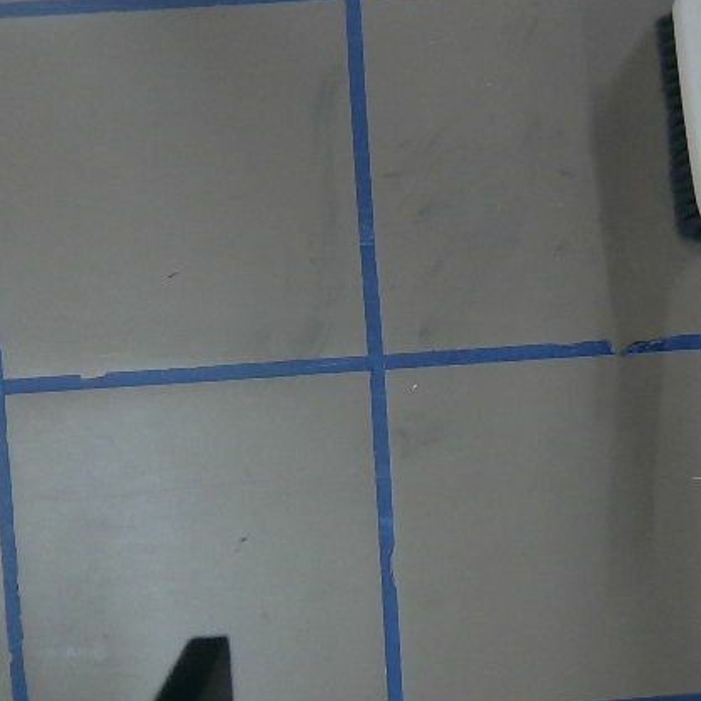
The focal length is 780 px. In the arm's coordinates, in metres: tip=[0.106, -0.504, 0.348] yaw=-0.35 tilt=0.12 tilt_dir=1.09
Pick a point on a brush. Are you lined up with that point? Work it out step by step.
Brush: at (700, 39)
Where the gripper would land: (420, 471)
Gap right in the picture: about 0.165 m
Gap up in the picture: about 0.255 m
Picture right, in the arm's axes = (cos(yaw), sin(yaw)) = (cos(-0.35), sin(-0.35)) = (0.939, -0.343)
Picture up, in the arm's axes = (-sin(yaw), cos(yaw)) = (0.343, 0.939)
Move = gap right * picture right + gap up * picture up = 0.165 * (0.939, -0.343) + 0.255 * (0.343, 0.939) = (0.242, 0.183) m
New position = tip + move = (0.106, -0.504) + (0.242, 0.183) = (0.348, -0.321) m
Length of the move = sqrt(0.242^2 + 0.183^2) = 0.303 m
Lined up (within 0.02 m)? 0.303 >= 0.02, so no
